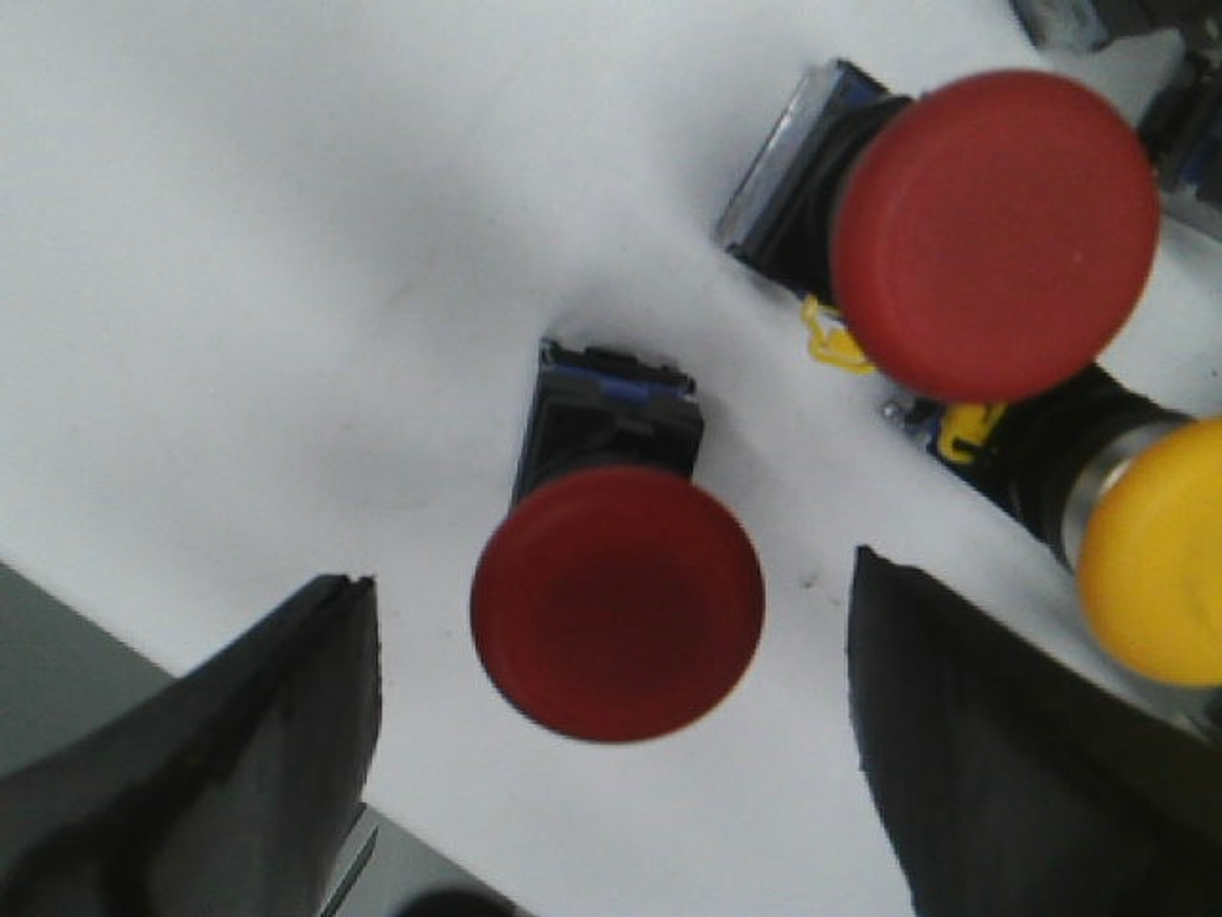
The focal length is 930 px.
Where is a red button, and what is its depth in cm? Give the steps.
Location: (617, 591)
Edge pixels: (472, 603), (762, 603)
Size in pixels = 762 - 472 = 290 px
True size ≈ 3.8 cm
Distance = focal length * true size / size in pixels = 930 * 3.8 / 290 = 12.2 cm
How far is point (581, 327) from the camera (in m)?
0.185
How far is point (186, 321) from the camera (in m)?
0.179
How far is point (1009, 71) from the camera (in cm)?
10.7
